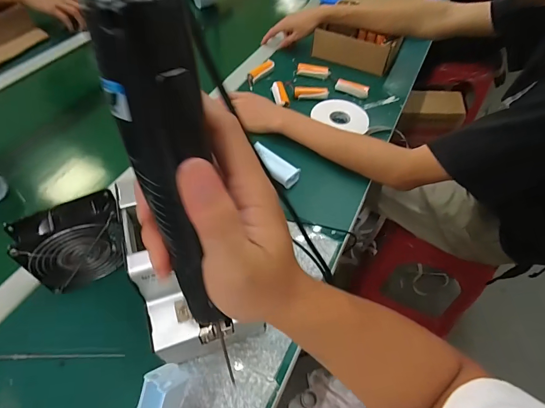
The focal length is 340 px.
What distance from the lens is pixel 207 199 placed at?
0.148m

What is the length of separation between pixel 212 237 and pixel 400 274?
4.389 feet

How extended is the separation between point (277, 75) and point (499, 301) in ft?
4.288

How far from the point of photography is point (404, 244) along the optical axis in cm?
100.7

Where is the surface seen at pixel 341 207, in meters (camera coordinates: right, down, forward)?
(0.116, 0.006, 0.563)

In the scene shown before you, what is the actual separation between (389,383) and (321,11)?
0.779 metres

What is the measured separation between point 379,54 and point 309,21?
0.183 metres

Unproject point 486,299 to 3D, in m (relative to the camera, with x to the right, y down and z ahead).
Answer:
(0.903, 0.405, 1.421)

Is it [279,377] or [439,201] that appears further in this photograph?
[439,201]

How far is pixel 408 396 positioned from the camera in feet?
0.892

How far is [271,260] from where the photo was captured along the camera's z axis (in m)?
0.174

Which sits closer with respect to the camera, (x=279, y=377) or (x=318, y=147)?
(x=279, y=377)

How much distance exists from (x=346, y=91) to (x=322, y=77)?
2.78 inches

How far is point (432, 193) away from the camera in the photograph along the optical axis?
752 millimetres

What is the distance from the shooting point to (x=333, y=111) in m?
0.691

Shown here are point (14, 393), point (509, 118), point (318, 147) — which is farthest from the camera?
point (509, 118)

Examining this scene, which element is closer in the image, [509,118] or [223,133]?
[223,133]

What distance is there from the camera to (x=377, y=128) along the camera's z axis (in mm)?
665

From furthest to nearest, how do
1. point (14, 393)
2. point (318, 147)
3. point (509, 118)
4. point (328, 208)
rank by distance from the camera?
1. point (509, 118)
2. point (318, 147)
3. point (328, 208)
4. point (14, 393)

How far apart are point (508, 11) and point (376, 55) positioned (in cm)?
25.6

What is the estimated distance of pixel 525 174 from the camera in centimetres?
75.0

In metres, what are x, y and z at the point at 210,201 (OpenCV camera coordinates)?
(-0.027, -0.001, 0.149)

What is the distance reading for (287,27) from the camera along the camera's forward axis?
82.3 centimetres
